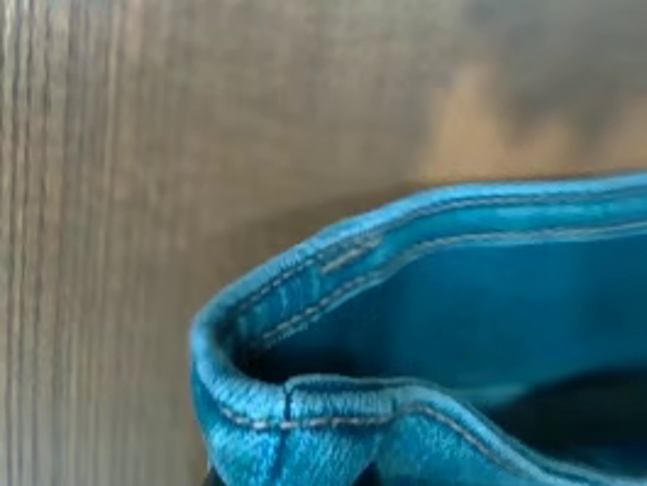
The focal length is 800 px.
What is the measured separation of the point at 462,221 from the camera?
0.14 meters

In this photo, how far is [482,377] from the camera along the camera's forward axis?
0.468ft

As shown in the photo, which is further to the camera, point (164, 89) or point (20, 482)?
point (20, 482)

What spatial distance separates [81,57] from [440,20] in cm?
6.2

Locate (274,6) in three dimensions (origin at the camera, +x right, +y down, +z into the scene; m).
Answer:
(-0.008, -0.040, 0.133)

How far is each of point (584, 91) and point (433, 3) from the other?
0.03m

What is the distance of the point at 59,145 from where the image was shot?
0.14m

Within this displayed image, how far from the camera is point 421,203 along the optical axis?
140 mm

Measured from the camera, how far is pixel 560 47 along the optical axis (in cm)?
13.8

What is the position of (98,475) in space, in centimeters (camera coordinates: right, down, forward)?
(-4.5, 4.7, 16.0)

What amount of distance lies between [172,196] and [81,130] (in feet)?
0.06

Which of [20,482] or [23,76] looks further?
[20,482]

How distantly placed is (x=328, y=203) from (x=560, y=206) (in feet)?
0.14

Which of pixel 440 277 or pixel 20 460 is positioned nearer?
pixel 440 277

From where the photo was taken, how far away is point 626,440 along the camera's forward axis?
148 mm

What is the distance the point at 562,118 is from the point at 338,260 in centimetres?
4.9

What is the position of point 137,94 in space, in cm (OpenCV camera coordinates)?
(-3.2, -2.6, 13.6)

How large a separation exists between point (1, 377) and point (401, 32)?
0.325ft

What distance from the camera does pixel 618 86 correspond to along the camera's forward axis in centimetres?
14.1

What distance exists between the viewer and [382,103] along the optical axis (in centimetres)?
13.9

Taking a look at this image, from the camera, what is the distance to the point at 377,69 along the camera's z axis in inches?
5.41
